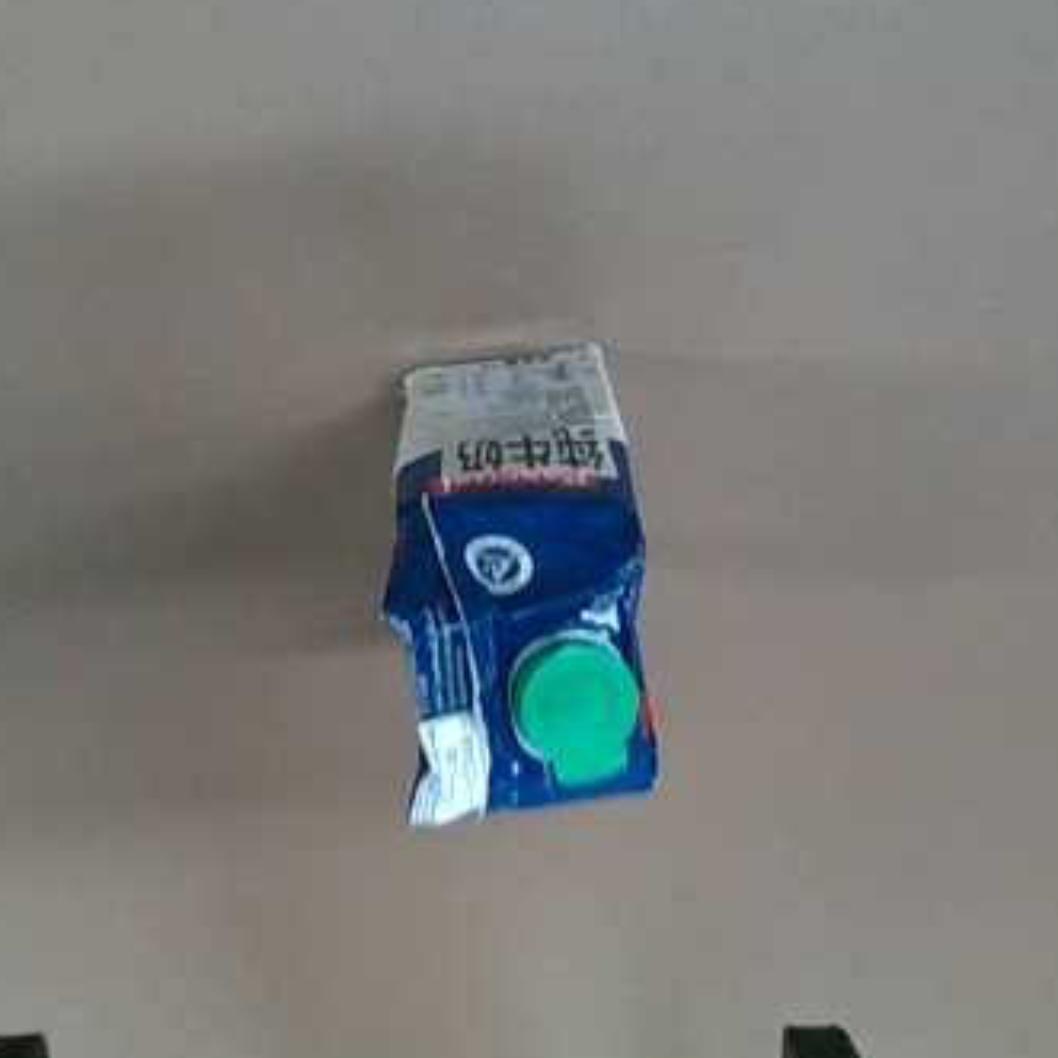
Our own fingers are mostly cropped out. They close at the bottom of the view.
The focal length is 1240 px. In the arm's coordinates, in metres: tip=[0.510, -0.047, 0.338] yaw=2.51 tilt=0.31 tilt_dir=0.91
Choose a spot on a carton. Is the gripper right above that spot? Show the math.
Carton: at (529, 628)
Going straight down, the gripper lands at: (453, 573)
Error right in the picture ≈ 0.019 m
Error up in the picture ≈ -0.012 m
Picture right, in the arm's axes = (cos(yaw), sin(yaw)) = (cos(2.51), sin(2.51)) = (-0.807, 0.590)
Picture up, in the arm's axes = (-sin(yaw), cos(yaw)) = (-0.590, -0.807)
Move = error right * picture right + error up * picture up = 0.019 * (-0.807, 0.590) + (-0.012) * (-0.590, -0.807) = (-0.008, 0.021) m
New position = tip + move = (0.510, -0.047) + (-0.008, 0.021) = (0.502, -0.026) m
Length of the move = sqrt((-0.008)^2 + 0.021^2) = 0.022 m
Lined up (within 0.02 m)? 0.022 >= 0.02, so no
